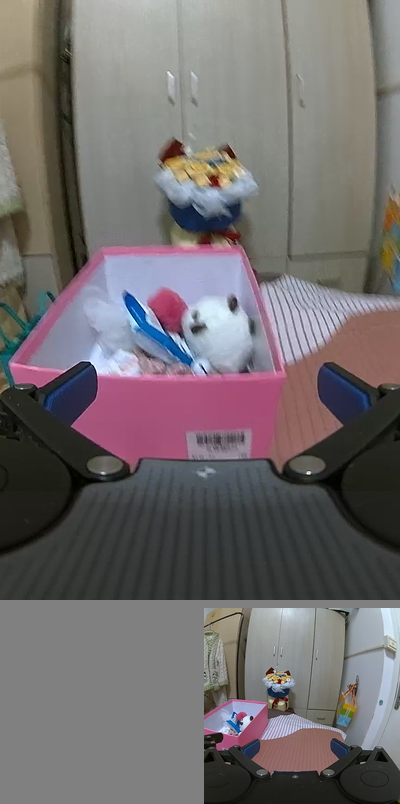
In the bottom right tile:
Q1. i need the depth for the wardrobe located at (294, 657)
A1. 107.7 cm

Q2. How far away from the viewer does the pink bedspread located at (301, 748) sit?
A2. 40.2 cm

Q3. How much distance separates the camera from point (214, 711)?
A3. 36.3 cm

Q4. Let me know the depth of the colourful gift bag located at (346, 711).
A4. 83.7 cm

Q5. Would point (245, 656) be farther from the viewpoint than the flower bouquet located at (278, 686)?
A5. yes

